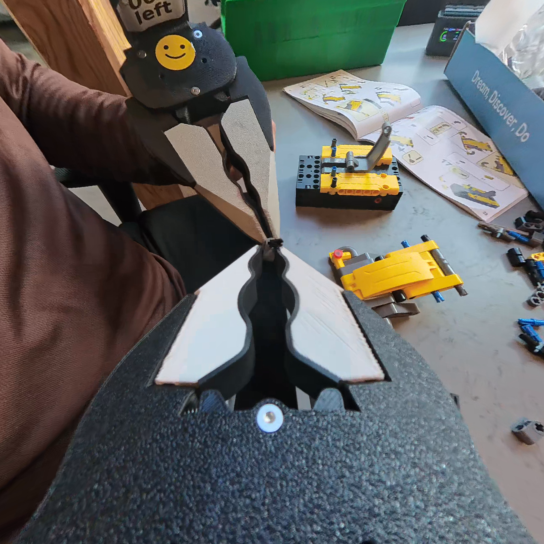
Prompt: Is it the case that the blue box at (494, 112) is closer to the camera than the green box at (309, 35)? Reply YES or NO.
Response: YES

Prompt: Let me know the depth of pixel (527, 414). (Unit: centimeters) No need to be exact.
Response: The camera is 15 cm from pixel (527, 414).

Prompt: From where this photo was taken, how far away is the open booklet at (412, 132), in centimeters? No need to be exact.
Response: About 29 cm from the camera.

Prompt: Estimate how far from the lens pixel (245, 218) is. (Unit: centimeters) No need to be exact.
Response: Roughly 15 cm from the viewpoint.

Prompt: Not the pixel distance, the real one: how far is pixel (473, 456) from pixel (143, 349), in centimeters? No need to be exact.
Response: Straight line: 9 cm.

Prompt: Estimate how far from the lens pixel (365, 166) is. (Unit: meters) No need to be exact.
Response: Approximately 0.23 m.

